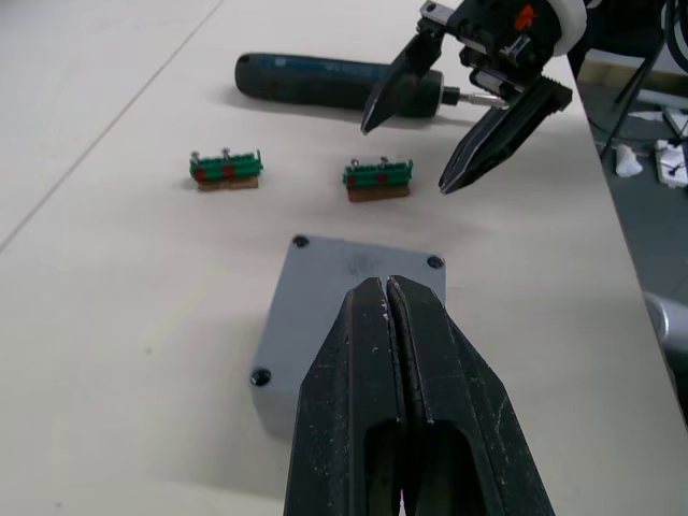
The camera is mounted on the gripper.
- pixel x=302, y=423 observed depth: 5.9 centimetres.
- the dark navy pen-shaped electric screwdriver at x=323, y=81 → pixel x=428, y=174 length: 11.5 centimetres.
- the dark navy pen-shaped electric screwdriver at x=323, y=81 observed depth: 34.1 centimetres.
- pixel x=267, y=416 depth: 17.7 centimetres.
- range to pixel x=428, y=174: 31.6 centimetres.
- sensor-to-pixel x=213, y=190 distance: 29.3 centimetres.
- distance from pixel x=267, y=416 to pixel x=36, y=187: 24.1 centimetres.
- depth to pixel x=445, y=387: 6.1 centimetres.
